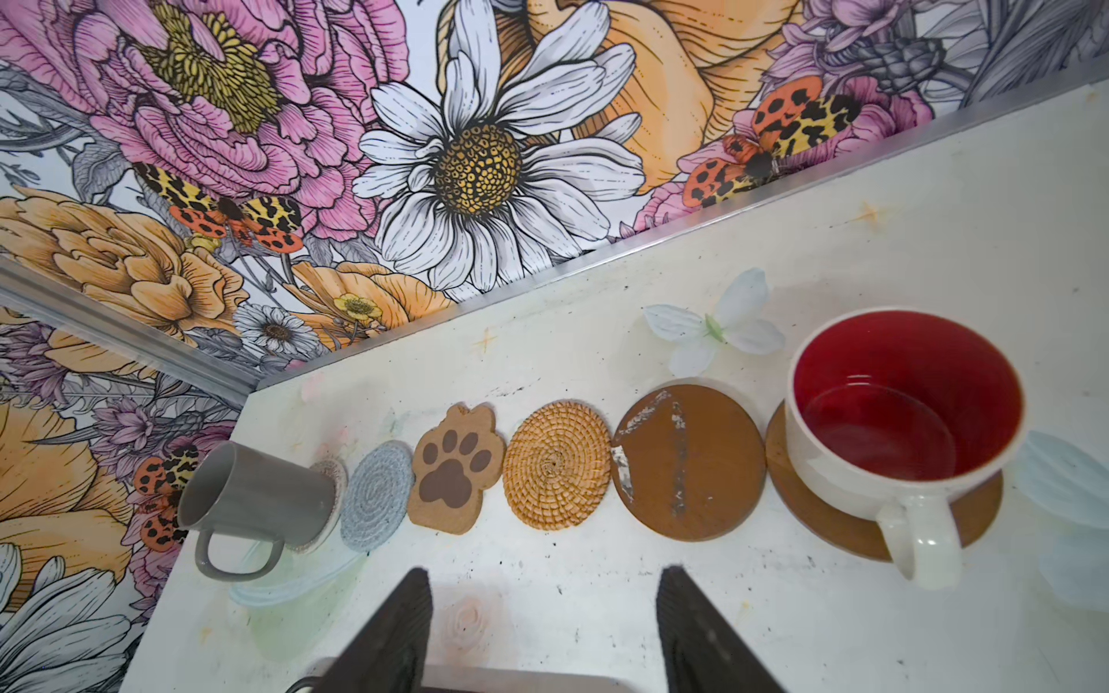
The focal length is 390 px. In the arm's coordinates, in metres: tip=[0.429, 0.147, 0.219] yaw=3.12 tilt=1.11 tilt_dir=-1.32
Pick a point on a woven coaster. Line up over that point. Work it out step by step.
Woven coaster: pixel (560, 455)
Where the gripper would land: (692, 617)
Offset right in the image: about -0.088 m
Offset up in the image: about 0.116 m
Image right, in the arm's axes = (cos(yaw), sin(yaw)) = (cos(3.12), sin(3.12)) = (-1.000, 0.022)
Image up, in the arm's axes = (-sin(yaw), cos(yaw)) = (-0.022, -1.000)
Move = offset right * image right + offset up * image up = -0.088 * (-1.000, 0.022) + 0.116 * (-0.022, -1.000) = (0.085, -0.118) m
New position = tip + move = (0.429, 0.147) + (0.085, -0.118) = (0.514, 0.029) m
Distance to move = sqrt(0.085^2 + (-0.118)^2) = 0.145 m
Lined up before the move (within 0.02 m)? 0.145 >= 0.02, so no
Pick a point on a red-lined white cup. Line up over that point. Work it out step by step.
Red-lined white cup: pixel (903, 395)
Where the gripper would land: (692, 617)
Offset right in the image: about 0.146 m
Offset up in the image: about 0.101 m
Image right, in the arm's axes = (cos(yaw), sin(yaw)) = (cos(3.12), sin(3.12)) = (-1.000, 0.022)
Image up, in the arm's axes = (-sin(yaw), cos(yaw)) = (-0.022, -1.000)
Move = offset right * image right + offset up * image up = 0.146 * (-1.000, 0.022) + 0.101 * (-0.022, -1.000) = (-0.148, -0.098) m
New position = tip + move = (0.429, 0.147) + (-0.148, -0.098) = (0.281, 0.049) m
Distance to move = sqrt((-0.148)^2 + (-0.098)^2) = 0.178 m
Lined up before the move (within 0.02 m)? 0.178 >= 0.02, so no
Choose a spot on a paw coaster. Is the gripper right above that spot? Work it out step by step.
Paw coaster: pixel (460, 451)
Where the gripper would land: (692, 617)
Offset right in the image: about -0.200 m
Offset up in the image: about 0.141 m
Image right, in the arm's axes = (cos(yaw), sin(yaw)) = (cos(3.12), sin(3.12)) = (-1.000, 0.022)
Image up, in the arm's axes = (-sin(yaw), cos(yaw)) = (-0.022, -1.000)
Move = offset right * image right + offset up * image up = -0.200 * (-1.000, 0.022) + 0.141 * (-0.022, -1.000) = (0.197, -0.145) m
New position = tip + move = (0.429, 0.147) + (0.197, -0.145) = (0.626, 0.002) m
Distance to move = sqrt(0.197^2 + (-0.145)^2) = 0.245 m
Lined up (within 0.02 m)? 0.245 >= 0.02, so no
